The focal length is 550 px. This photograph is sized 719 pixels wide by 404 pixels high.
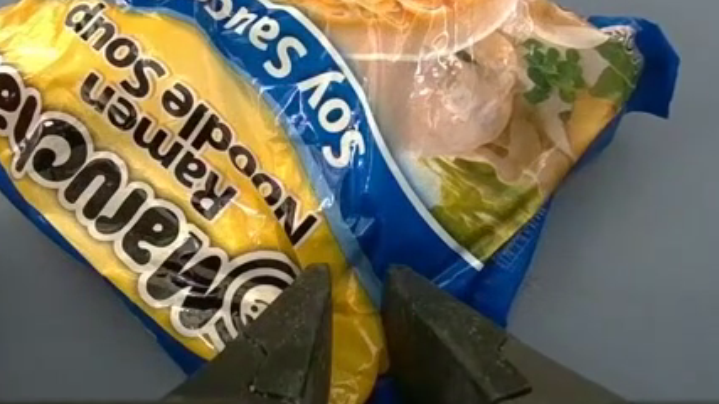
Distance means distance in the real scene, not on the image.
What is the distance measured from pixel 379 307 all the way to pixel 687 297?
5.7cm

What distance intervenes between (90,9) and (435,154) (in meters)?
0.08

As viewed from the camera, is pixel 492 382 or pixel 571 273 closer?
pixel 492 382

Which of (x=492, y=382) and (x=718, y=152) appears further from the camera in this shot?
(x=718, y=152)

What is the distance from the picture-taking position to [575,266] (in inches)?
4.31

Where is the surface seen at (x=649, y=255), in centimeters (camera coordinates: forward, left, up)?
(11.0, -5.5, -1.0)

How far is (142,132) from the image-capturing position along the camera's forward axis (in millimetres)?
102

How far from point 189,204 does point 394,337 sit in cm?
4.5

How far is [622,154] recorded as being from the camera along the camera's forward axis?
119mm

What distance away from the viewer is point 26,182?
0.334 feet

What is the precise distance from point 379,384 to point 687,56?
99 mm

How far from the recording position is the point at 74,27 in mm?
106

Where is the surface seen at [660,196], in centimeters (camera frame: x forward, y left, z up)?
(11.4, -6.0, 0.1)

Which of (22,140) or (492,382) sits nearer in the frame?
(492,382)

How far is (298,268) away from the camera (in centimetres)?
10.0

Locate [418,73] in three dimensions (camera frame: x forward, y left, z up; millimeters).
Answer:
(105, -11, 25)

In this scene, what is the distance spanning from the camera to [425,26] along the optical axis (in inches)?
4.22

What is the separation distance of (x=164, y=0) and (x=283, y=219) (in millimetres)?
54

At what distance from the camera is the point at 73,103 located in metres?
0.10

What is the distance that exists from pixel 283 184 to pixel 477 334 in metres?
0.04

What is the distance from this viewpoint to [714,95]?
0.12m
